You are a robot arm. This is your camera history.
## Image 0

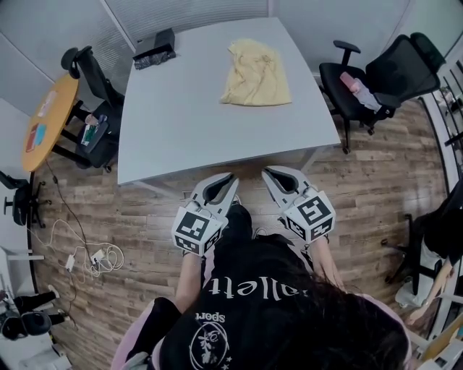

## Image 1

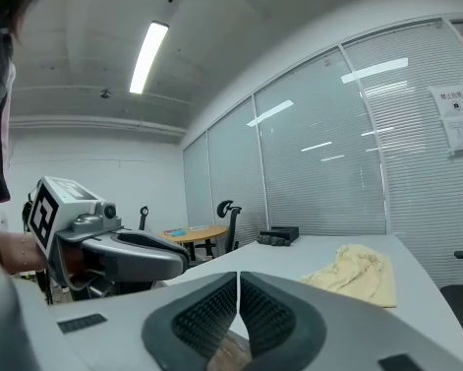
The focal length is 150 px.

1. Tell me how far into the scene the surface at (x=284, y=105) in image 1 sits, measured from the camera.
4.4 ft
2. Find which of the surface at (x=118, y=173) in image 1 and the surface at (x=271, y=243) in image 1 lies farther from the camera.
the surface at (x=118, y=173) in image 1
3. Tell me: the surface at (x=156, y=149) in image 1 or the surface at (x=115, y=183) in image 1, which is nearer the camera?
the surface at (x=115, y=183) in image 1
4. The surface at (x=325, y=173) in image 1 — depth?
3.5 ft
